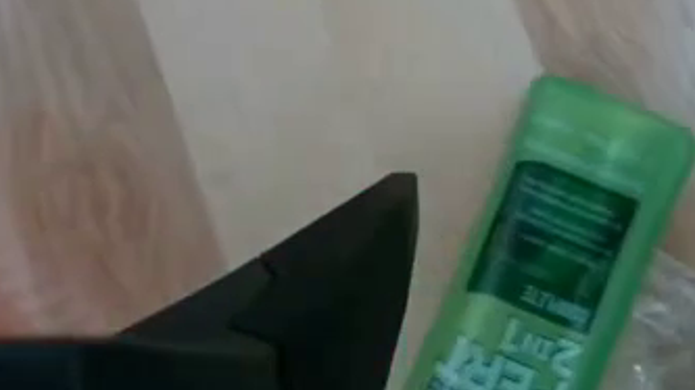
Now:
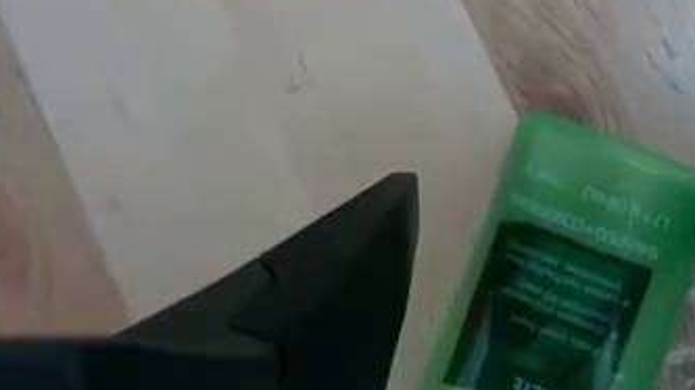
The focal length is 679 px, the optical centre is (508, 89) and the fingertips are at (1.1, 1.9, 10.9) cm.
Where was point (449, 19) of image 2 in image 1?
[510, 39]
